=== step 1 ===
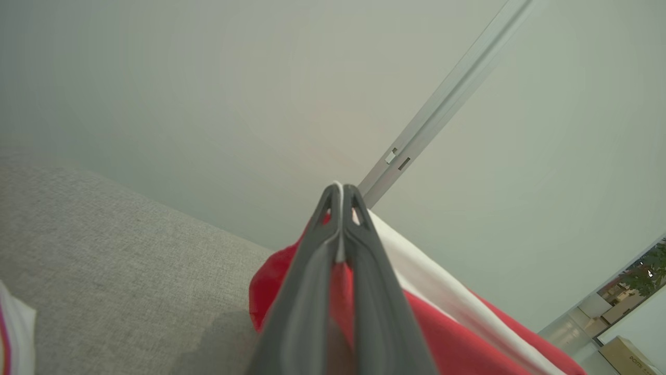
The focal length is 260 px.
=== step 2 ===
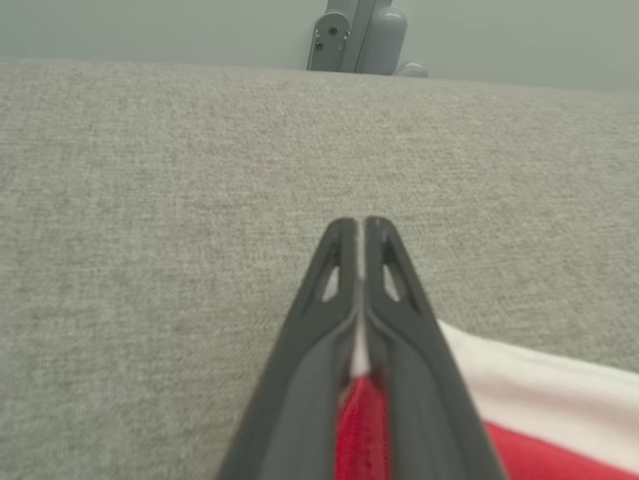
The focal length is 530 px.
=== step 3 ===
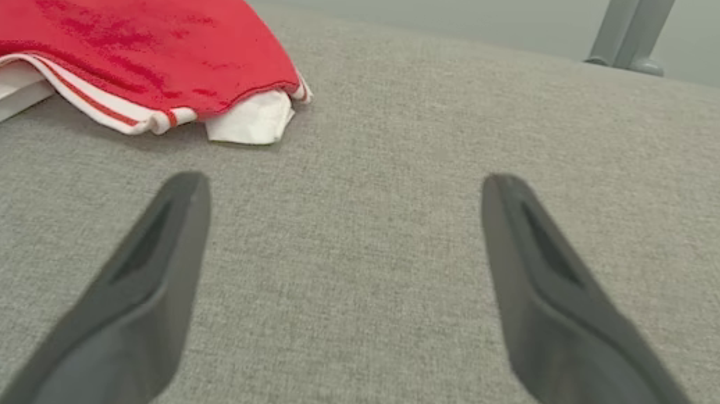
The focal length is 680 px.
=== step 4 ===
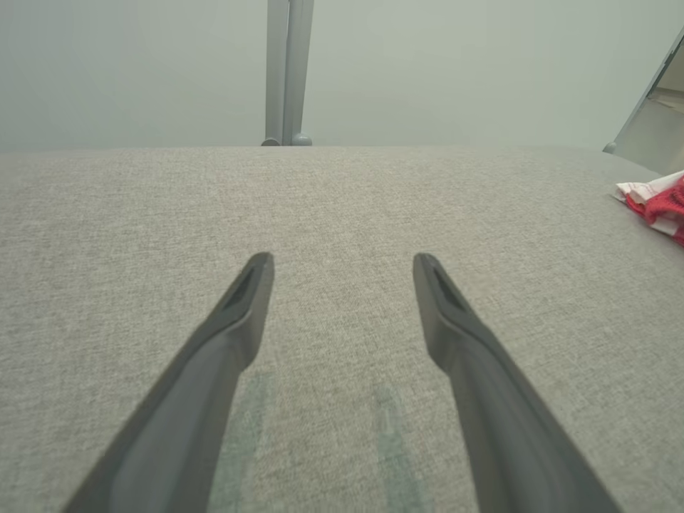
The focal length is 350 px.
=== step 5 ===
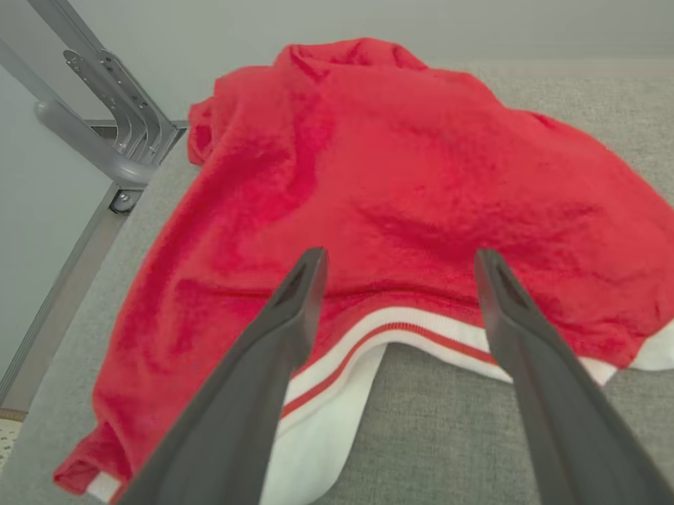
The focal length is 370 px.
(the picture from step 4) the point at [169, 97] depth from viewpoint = 50.4cm
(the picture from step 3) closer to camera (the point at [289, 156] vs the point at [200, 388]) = the point at [200, 388]
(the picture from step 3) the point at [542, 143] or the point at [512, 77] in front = the point at [542, 143]
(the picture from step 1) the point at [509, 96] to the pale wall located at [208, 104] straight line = 50.8cm
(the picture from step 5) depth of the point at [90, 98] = 60.6cm
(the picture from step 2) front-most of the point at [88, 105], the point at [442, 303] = the point at [442, 303]
